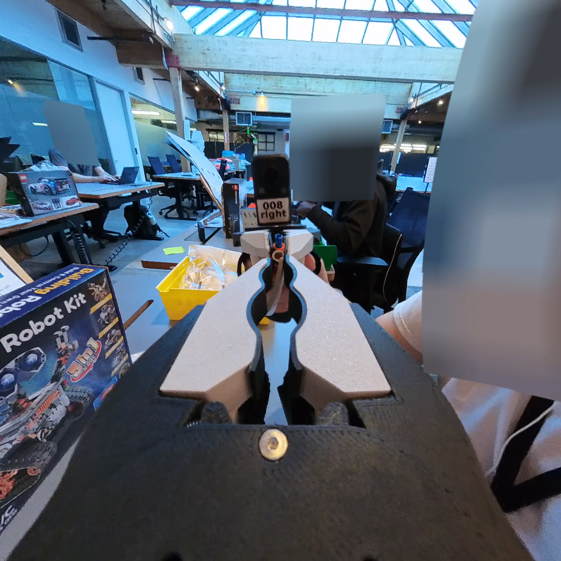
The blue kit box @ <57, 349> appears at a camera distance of 12 inches.
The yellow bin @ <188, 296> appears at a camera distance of 23 inches.
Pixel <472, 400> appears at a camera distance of 11 inches.
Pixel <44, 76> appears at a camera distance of 152 inches.
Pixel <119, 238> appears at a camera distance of 122 inches.
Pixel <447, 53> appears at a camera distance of 188 inches.
